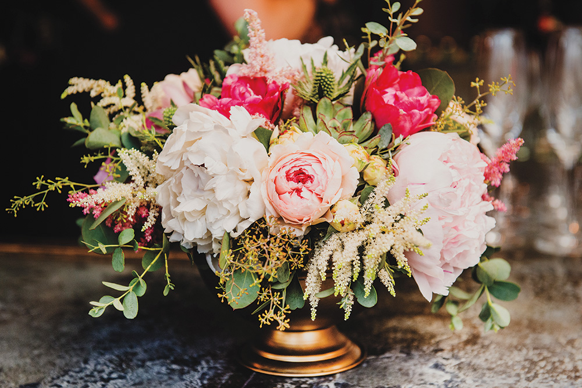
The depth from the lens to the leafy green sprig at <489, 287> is 69.3 cm.
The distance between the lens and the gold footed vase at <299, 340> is 66.3 cm.
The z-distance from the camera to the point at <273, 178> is 56.5 cm.
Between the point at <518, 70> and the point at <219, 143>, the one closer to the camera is the point at <219, 143>.
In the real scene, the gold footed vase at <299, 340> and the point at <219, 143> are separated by 19.0 cm, point to point.
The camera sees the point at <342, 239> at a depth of 57.2 cm.
